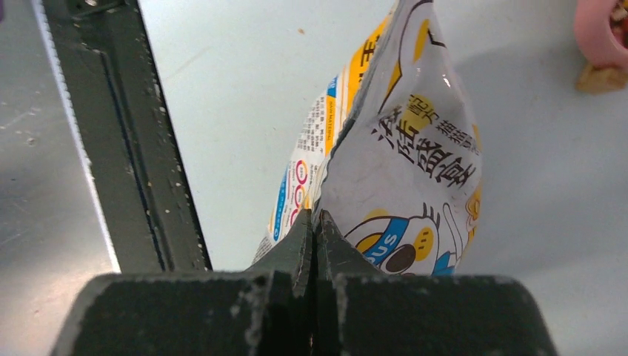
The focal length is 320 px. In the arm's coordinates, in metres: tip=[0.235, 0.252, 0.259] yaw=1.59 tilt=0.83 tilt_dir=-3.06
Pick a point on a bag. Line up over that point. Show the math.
Bag: pixel (384, 168)
Going straight down, the gripper lands at: (329, 182)
Offset right in the image ≈ 0.037 m
Offset up in the image ≈ 0.021 m
Image right, in the arm's axes = (cos(yaw), sin(yaw)) = (cos(1.59), sin(1.59)) = (-0.019, 1.000)
Image up, in the arm's axes = (-sin(yaw), cos(yaw)) = (-1.000, -0.019)
Move = offset right · image right + offset up · image up = 0.037 · (-0.019, 1.000) + 0.021 · (-1.000, -0.019) = (-0.022, 0.037) m
Target = tip + move = (0.235, 0.252) + (-0.022, 0.037) = (0.213, 0.289) m
Distance to move = √((-0.022)² + 0.037²) = 0.043 m
Lined up before moving (within 0.02 m)? 0.043 ≥ 0.02, so no
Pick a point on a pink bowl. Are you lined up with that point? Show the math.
Pink bowl: pixel (605, 52)
Going straight down, the gripper lands at: (329, 182)
Offset right in the image ≈ 0.276 m
Offset up in the image ≈ 0.134 m
Image right, in the arm's axes = (cos(yaw), sin(yaw)) = (cos(1.59), sin(1.59)) = (-0.019, 1.000)
Image up, in the arm's axes = (-sin(yaw), cos(yaw)) = (-1.000, -0.019)
Move = offset right · image right + offset up · image up = 0.276 · (-0.019, 1.000) + 0.134 · (-1.000, -0.019) = (-0.139, 0.273) m
Target = tip + move = (0.235, 0.252) + (-0.139, 0.273) = (0.096, 0.525) m
Distance to move = √((-0.139)² + 0.273²) = 0.306 m
Lined up (within 0.02 m)? 0.306 ≥ 0.02, so no
